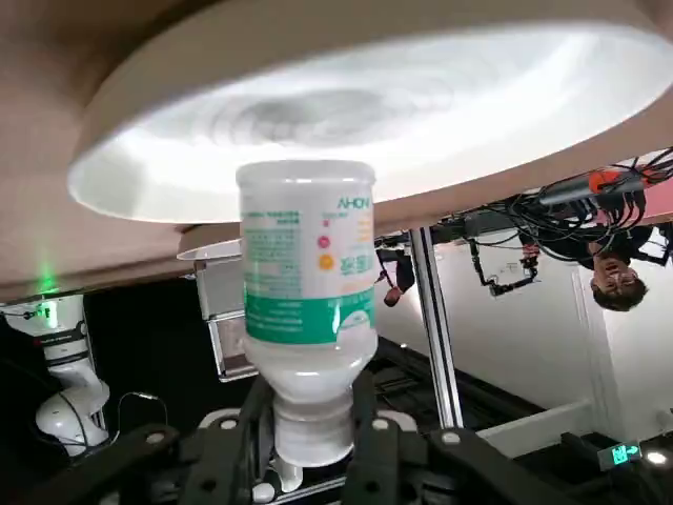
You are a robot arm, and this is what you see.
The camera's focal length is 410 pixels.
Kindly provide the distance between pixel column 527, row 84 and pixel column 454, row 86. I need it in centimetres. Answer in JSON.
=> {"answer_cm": 2.7}
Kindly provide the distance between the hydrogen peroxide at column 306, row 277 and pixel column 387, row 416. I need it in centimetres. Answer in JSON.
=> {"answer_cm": 4.6}
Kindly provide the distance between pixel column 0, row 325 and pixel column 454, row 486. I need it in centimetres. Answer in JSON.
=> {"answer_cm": 147.1}
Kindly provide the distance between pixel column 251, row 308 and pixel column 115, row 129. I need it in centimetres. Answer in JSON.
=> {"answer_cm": 6.8}
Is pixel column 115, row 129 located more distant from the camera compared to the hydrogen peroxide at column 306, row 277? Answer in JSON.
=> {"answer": false}
